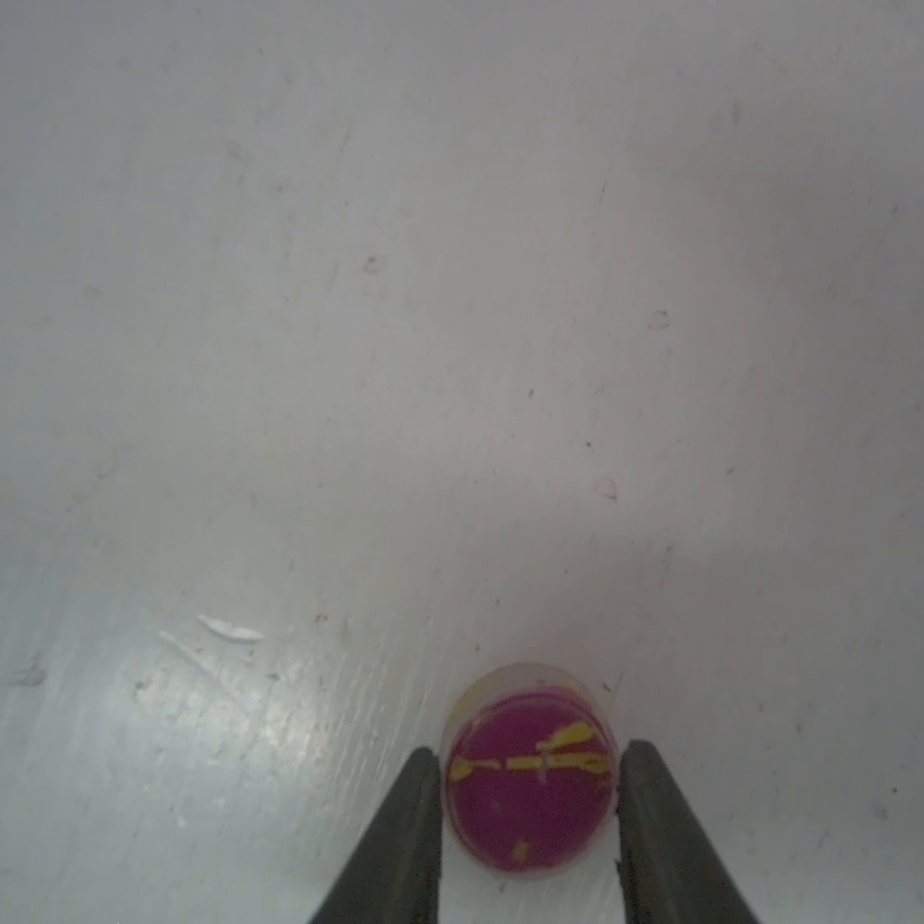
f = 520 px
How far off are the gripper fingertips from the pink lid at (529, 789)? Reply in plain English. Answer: Straight-line range from the fingertips to the pink lid at (529, 789): 1.3 cm.
